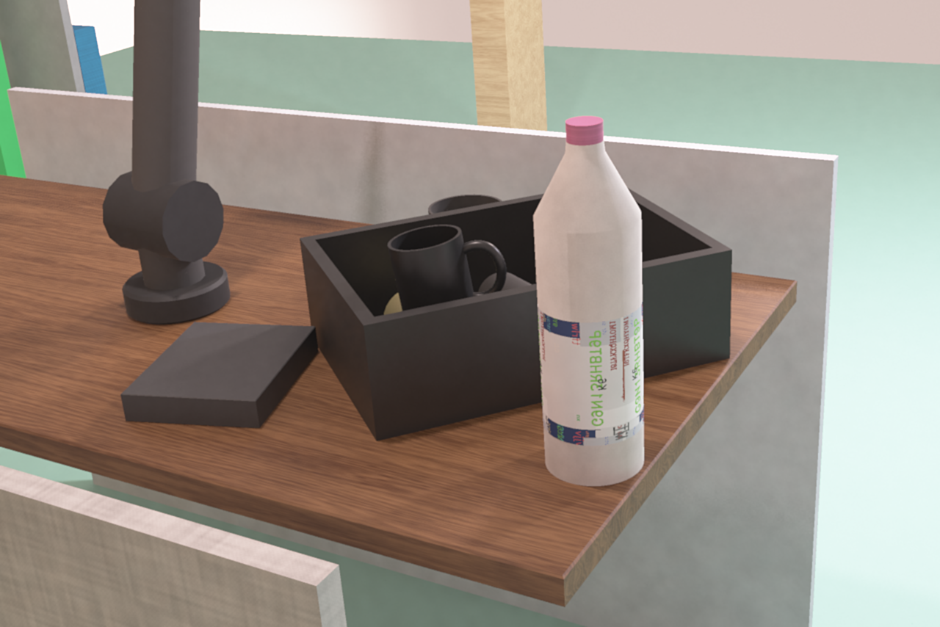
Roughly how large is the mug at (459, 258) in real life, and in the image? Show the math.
Physical span ≈ 10.3 cm
Edge pixels: (394, 272), (499, 251)
Apparent span = √((499 − 394)² + (272 − 251)²) = 107 px
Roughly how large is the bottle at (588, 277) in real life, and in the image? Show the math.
Physical span ≈ 31.6 cm
Edge pixels: (584, 116), (595, 485)
Apparent span = √((595 − 584)² + (485 − 116)²) = 369 px
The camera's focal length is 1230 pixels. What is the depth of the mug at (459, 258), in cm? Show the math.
Distance = focal length × physical span ÷ apparent span = 1230 × 10.3 ÷ 107 = 118.4 cm
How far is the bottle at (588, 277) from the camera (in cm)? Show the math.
Distance = focal length × physical span ÷ apparent span = 1230 × 31.6 ÷ 369 = 105.3 cm
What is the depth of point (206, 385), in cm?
122.5
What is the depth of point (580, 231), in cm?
97.3
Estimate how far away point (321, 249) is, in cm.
130.2
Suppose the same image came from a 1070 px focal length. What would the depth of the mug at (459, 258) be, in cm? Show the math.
Distance = focal length × physical span ÷ apparent span = 1070 × 10.3 ÷ 107 = 103.0 cm
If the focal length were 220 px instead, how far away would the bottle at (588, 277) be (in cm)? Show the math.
Distance = focal length × physical span ÷ apparent span = 220 × 31.6 ÷ 369 = 18.8 cm
